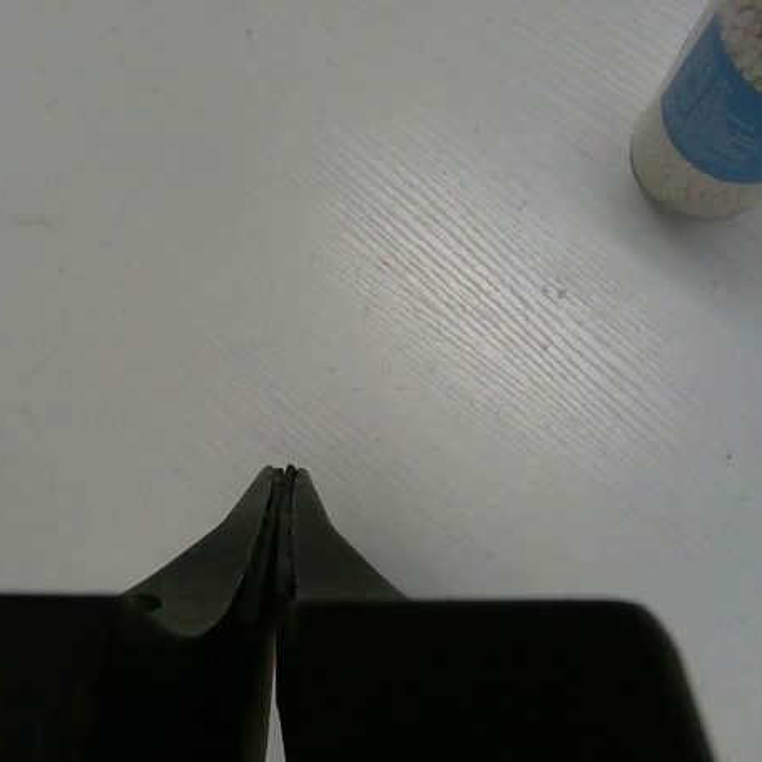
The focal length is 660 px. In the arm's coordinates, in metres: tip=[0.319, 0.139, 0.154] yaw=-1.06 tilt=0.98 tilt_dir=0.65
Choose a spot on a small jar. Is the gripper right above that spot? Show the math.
Small jar: pixel (749, 109)
Spot straight below the gripper: (365, 473)
Offset right in the image ≈ 0.121 m
Offset up in the image ≈ 0.106 m
Image right, in the arm's axes = (cos(yaw), sin(yaw)) = (cos(-1.06), sin(-1.06)) = (0.489, -0.872)
Image up, in the arm's axes = (-sin(yaw), cos(yaw)) = (0.872, 0.489)
Move = offset right * image right + offset up * image up = 0.121 * (0.489, -0.872) + 0.106 * (0.872, 0.489) = (0.152, -0.054) m
Target = tip + move = (0.319, 0.139) + (0.152, -0.054) = (0.471, 0.085) m
Length of the move = sqrt(0.152^2 + (-0.054)^2) = 0.161 m
Lined up (within 0.02 m)? 0.161 >= 0.02, so no
